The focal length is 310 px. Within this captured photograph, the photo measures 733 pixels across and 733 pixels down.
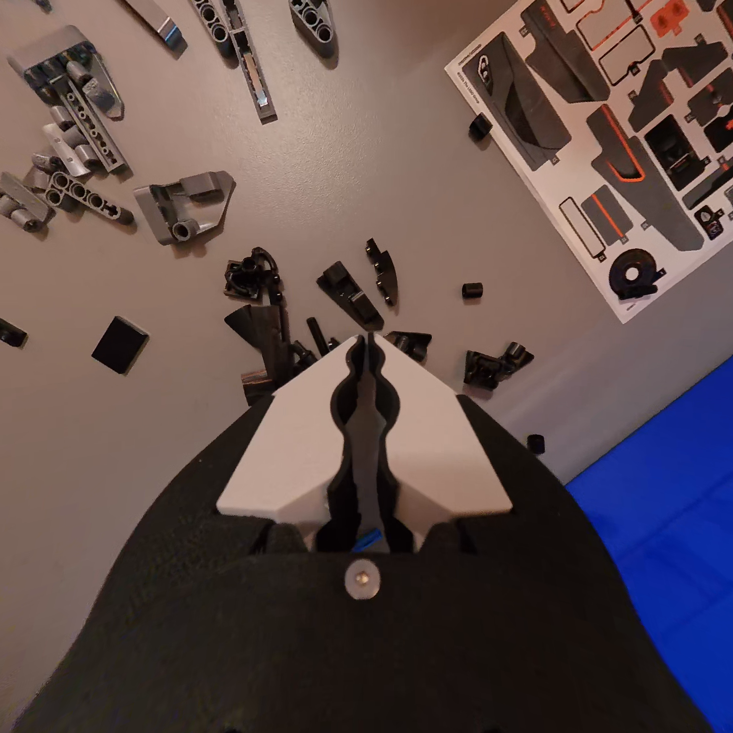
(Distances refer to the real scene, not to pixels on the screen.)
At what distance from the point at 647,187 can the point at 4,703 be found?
448 mm

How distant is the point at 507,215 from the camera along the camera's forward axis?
0.15 metres

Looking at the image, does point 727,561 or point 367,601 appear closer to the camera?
point 367,601

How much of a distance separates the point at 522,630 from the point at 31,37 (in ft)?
0.86

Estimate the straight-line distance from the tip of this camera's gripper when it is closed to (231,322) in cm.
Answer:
6.6

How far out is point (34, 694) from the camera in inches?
7.03

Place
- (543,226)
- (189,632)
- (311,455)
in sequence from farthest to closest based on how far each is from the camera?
(543,226) → (311,455) → (189,632)

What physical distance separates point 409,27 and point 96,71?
139 millimetres

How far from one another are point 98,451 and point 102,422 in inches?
0.63

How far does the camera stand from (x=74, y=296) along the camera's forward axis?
15.0 cm

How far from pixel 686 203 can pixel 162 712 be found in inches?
9.67

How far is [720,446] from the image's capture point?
0.413ft

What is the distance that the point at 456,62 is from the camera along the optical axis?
0.14m

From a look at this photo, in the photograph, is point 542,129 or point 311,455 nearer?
point 311,455

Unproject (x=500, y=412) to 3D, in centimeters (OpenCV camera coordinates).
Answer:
(7.1, 2.5, 16.3)

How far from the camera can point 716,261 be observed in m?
0.15

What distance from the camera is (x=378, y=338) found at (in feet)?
0.41

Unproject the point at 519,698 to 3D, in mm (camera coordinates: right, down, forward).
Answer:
(19, 42, 38)

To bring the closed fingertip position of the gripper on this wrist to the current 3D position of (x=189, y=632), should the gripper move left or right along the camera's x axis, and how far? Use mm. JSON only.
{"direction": "left", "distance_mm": 26}

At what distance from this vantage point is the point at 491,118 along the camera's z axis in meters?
0.14

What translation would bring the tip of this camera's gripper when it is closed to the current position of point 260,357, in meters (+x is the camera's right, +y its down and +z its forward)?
(-0.054, 0.010, 0.004)

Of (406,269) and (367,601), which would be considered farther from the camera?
(406,269)

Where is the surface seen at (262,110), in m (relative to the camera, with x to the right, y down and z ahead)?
(-0.048, -0.117, 0.140)

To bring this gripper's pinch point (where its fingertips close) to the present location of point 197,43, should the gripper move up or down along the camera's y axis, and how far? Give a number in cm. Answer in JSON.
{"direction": "up", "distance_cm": 12.8}

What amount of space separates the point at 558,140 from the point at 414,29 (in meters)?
0.08

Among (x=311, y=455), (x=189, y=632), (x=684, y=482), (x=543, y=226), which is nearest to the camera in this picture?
(x=189, y=632)

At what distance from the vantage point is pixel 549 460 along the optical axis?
0.549ft
